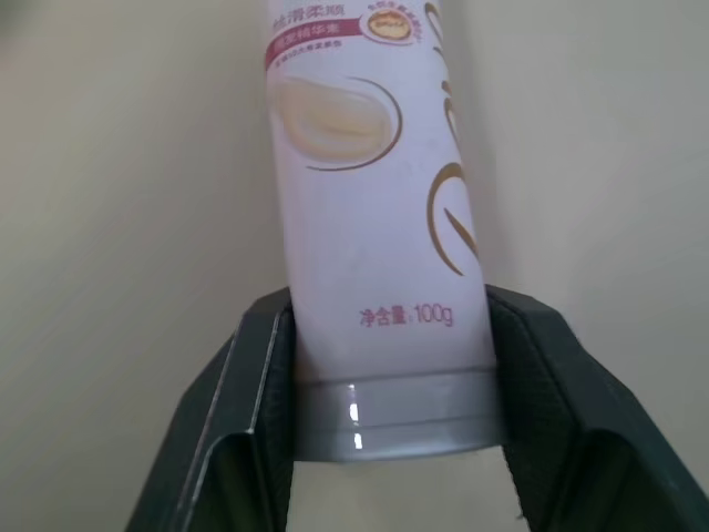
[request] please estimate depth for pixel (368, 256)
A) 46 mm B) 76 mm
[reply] B) 76 mm
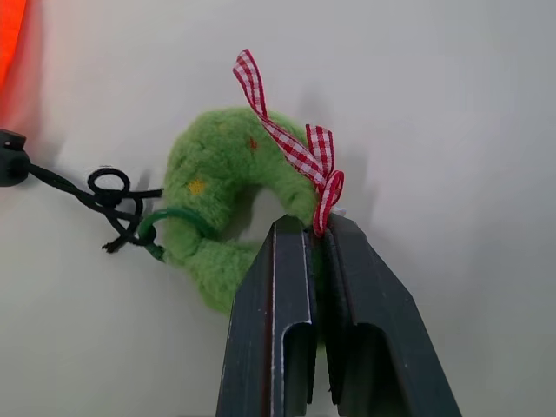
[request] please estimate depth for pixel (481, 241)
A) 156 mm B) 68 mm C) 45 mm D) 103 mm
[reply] D) 103 mm
